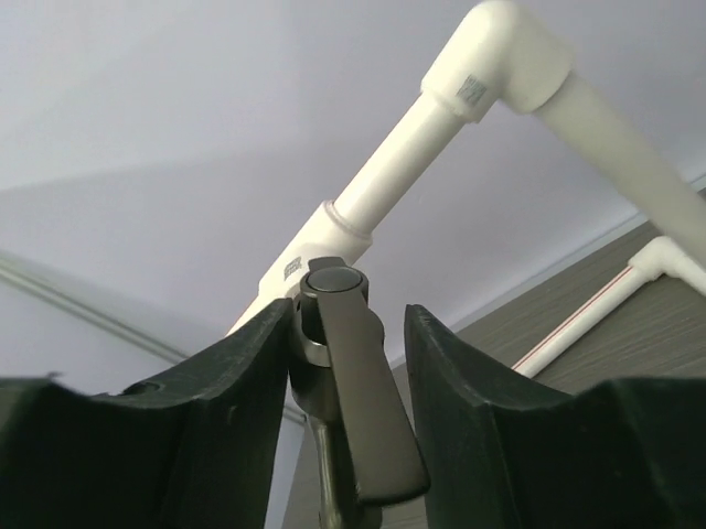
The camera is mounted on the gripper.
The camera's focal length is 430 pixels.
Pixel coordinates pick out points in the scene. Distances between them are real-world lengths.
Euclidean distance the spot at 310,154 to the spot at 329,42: 148 mm.
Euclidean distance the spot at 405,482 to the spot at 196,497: 35 mm.
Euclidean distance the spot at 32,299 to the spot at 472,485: 1032 mm.
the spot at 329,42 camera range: 488 mm.
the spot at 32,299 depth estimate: 858 mm.
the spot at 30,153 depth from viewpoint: 667 mm.
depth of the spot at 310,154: 590 mm.
